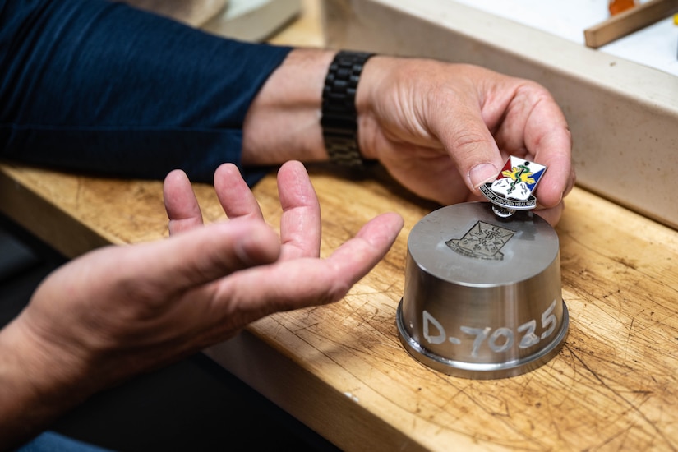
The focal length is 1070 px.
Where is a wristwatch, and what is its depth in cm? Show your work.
Location: (342, 108)
Endpoints: (340, 164), (345, 51)
Apparent size = √((345 - 340)² + (164 - 51)²) = 113 px
True size ≈ 6.5 cm
Distance from the camera = focal length × true size / apparent size = 1070 × 6.5 / 113 = 61.5 cm
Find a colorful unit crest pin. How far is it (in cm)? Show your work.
Location: (514, 186)
Endpoints: (493, 209), (534, 163)
Apparent size = √((534 - 493)² + (209 - 163)²) = 62 px
True size ≈ 2.9 cm
Distance from the camera = focal length × true size / apparent size = 1070 × 2.9 / 62 = 50.0 cm
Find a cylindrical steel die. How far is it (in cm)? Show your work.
Location: (482, 292)
Endpoints: (463, 204), (500, 376)
Apparent size = √((500 - 463)² + (376 - 204)²) = 176 px
True size ≈ 7.8 cm
Distance from the camera = focal length × true size / apparent size = 1070 × 7.8 / 176 = 47.4 cm
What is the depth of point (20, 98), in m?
0.623
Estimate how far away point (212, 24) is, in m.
0.767
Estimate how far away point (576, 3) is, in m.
0.643
